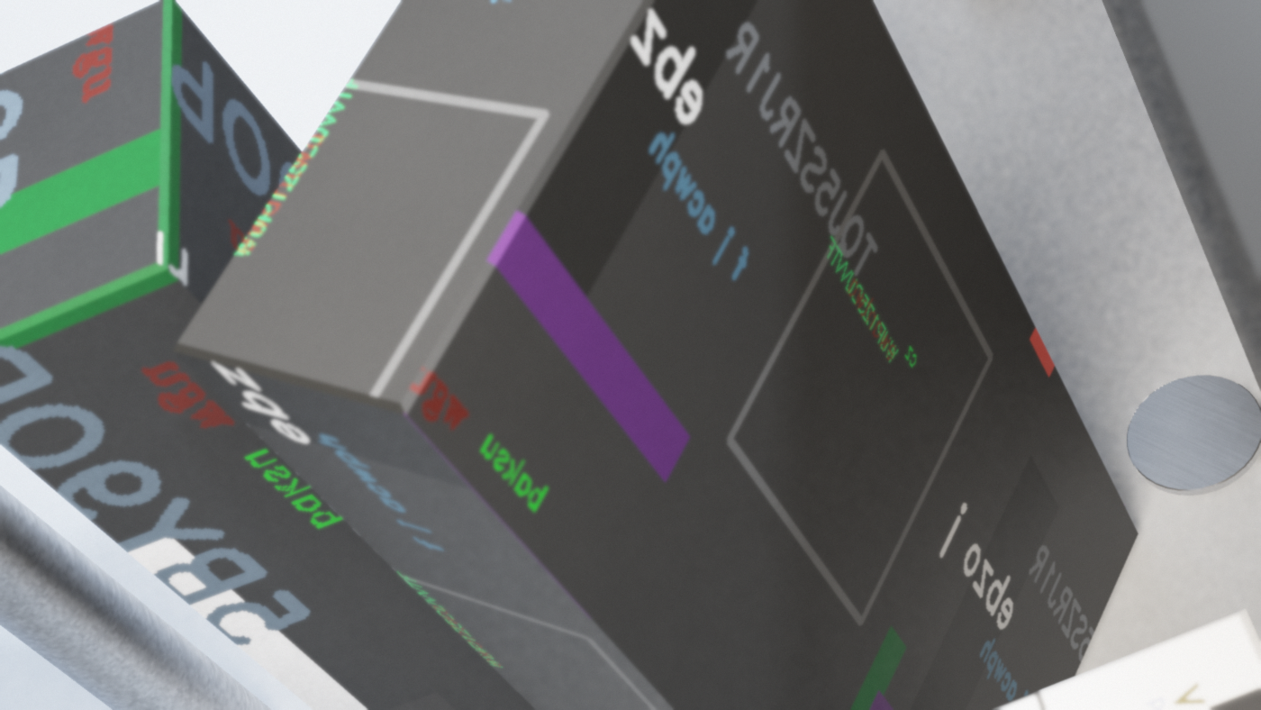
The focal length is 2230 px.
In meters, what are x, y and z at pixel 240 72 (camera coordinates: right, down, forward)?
(-0.101, -0.073, 0.580)

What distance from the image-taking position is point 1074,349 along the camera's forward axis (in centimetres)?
42.1

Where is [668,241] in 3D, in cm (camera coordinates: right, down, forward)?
(0.5, -1.3, 26.4)

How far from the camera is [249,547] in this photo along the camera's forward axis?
299 mm

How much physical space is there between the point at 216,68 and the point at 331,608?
77 mm

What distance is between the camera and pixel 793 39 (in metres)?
0.277

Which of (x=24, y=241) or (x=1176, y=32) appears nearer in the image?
(x=1176, y=32)

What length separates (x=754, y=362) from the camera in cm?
28.4

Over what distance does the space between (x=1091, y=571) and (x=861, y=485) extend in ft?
0.275

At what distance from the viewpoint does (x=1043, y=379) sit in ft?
1.151

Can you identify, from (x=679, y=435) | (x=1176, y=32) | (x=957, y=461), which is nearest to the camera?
(x=1176, y=32)

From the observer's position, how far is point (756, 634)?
0.973 ft

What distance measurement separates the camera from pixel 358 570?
1.005 ft

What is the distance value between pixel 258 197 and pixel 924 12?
234 millimetres

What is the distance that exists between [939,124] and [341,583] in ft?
0.678

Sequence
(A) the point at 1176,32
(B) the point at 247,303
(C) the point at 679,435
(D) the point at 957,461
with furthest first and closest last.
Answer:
(D) the point at 957,461
(C) the point at 679,435
(B) the point at 247,303
(A) the point at 1176,32

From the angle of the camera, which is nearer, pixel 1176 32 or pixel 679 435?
pixel 1176 32

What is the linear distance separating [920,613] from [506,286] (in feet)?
0.381

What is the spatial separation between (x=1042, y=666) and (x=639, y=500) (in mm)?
126

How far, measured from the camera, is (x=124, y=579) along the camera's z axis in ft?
1.618

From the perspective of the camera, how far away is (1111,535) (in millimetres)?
383

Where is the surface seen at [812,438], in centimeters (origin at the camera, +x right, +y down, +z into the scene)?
(2.4, 1.1, 29.9)

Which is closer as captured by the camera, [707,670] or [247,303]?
[247,303]
